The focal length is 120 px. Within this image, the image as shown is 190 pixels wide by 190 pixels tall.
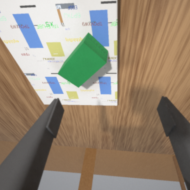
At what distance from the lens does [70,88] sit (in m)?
0.247

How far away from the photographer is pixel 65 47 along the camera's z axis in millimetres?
187

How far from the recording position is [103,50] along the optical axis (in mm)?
168

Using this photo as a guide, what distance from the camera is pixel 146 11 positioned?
15.8 cm

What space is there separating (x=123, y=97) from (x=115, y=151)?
2402mm

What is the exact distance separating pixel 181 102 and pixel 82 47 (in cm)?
25.6

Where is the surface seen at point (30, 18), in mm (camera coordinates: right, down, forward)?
(-80, -96, 165)

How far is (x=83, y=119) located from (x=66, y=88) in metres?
0.153

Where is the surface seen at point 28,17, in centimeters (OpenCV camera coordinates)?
(-8.2, -9.7, 16.5)

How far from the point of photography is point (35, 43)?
0.622ft

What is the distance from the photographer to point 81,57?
0.157 m

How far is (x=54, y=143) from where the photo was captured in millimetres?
531

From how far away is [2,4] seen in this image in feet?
0.524

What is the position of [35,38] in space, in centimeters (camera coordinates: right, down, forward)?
(-8.2, -8.0, 18.3)

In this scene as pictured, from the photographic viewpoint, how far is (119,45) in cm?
19.7

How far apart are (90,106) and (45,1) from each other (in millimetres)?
225

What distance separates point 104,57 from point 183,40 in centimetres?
12.6
